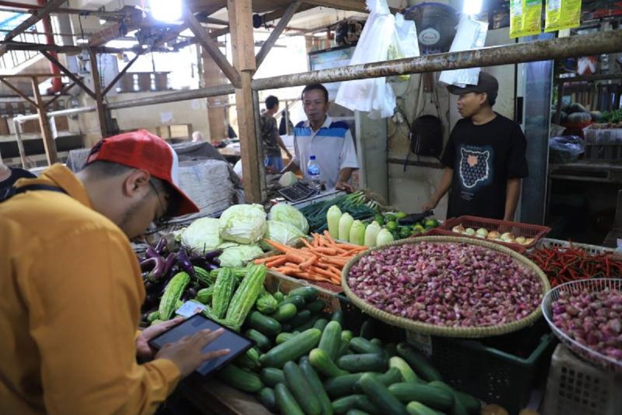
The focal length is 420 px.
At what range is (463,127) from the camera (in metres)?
3.83

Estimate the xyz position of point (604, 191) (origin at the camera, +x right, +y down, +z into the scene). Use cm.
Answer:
(447, -24, 637)

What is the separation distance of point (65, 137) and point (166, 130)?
2.84 m

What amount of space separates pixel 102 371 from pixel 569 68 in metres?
7.49

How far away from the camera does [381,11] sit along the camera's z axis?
3766 mm

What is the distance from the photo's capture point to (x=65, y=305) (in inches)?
43.8

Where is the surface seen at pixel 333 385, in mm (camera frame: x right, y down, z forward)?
(92, 742, 1740)

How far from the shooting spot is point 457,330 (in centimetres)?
168

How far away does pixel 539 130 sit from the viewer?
504 cm

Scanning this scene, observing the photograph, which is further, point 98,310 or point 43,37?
point 43,37

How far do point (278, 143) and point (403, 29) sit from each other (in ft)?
18.1

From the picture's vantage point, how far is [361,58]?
3826 mm

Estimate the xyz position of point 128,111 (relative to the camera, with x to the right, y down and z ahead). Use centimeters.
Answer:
(-528, -276, 1208)

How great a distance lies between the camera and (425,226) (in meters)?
3.29

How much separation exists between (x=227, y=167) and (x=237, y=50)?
145 centimetres

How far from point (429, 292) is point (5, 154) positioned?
1268cm

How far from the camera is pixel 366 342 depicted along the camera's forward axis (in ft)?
6.45

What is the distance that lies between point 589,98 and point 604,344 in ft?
32.4

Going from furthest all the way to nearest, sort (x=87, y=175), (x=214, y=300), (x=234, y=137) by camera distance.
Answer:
1. (x=234, y=137)
2. (x=214, y=300)
3. (x=87, y=175)

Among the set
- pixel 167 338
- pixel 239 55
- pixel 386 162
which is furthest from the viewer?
pixel 386 162

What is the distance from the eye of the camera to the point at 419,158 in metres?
6.80

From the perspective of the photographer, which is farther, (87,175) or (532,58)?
(532,58)

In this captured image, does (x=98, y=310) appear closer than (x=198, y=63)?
Yes
